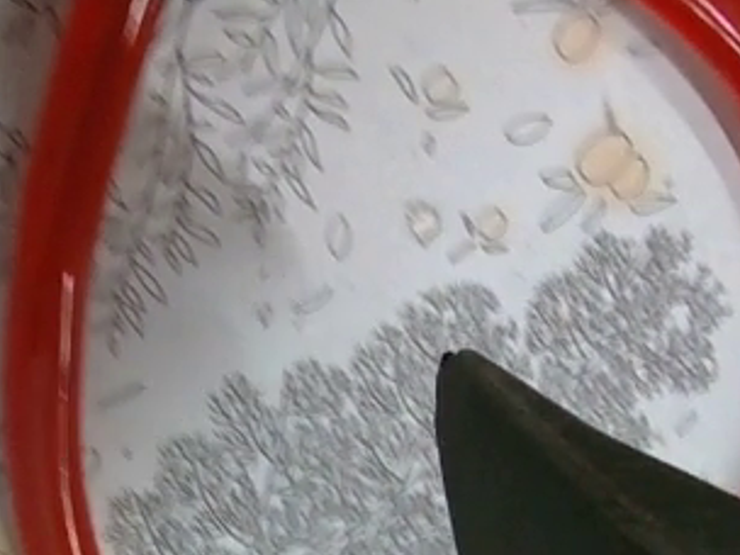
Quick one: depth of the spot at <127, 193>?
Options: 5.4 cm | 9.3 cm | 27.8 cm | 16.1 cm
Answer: 16.1 cm
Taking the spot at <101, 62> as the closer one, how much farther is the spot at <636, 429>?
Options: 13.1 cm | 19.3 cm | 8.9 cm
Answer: 8.9 cm
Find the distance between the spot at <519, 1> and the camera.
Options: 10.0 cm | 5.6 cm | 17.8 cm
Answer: 17.8 cm
